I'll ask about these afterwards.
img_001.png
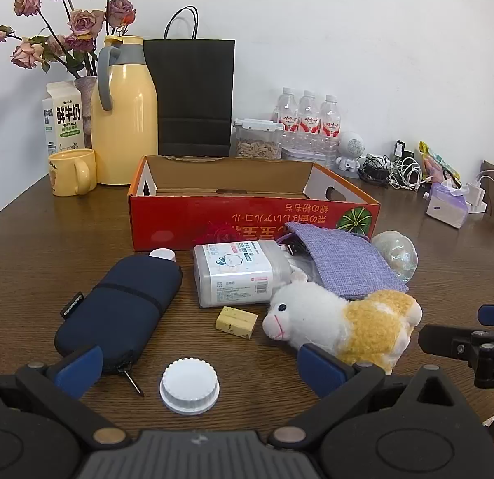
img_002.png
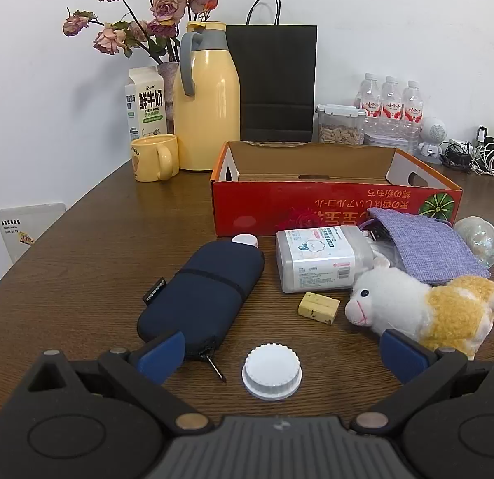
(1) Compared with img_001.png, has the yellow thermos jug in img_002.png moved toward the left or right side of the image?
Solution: right
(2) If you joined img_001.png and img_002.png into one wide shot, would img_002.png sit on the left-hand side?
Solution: yes
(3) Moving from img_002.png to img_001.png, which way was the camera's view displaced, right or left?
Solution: right
